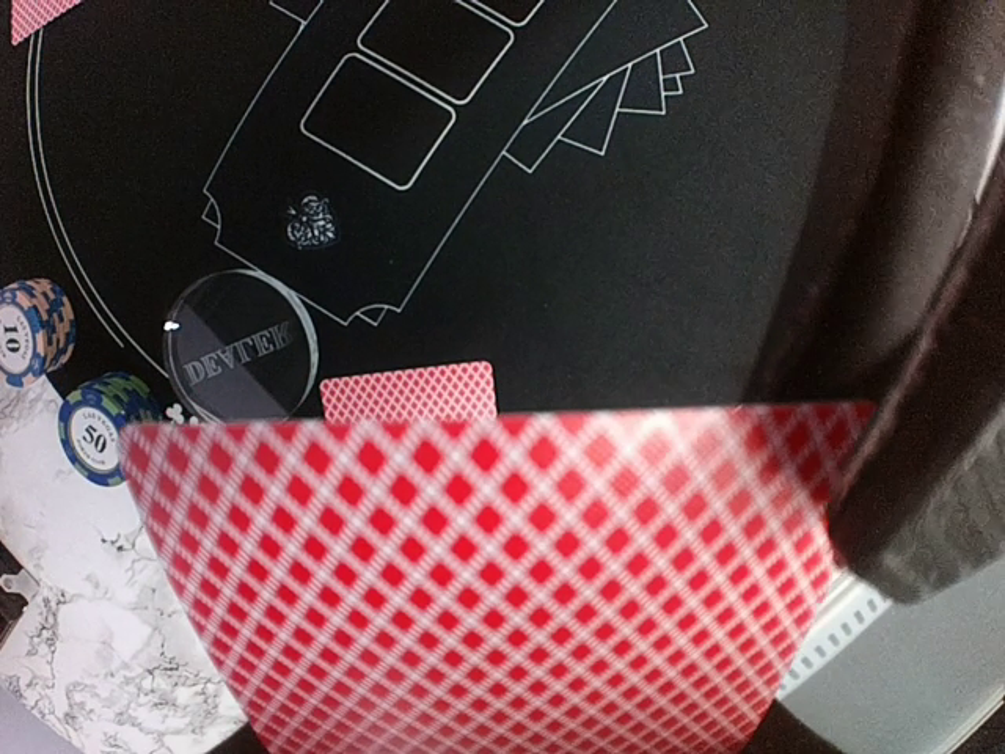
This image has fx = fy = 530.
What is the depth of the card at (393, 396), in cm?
19.5
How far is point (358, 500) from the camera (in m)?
0.04
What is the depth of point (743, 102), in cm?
16.7
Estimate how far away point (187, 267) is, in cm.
16.7
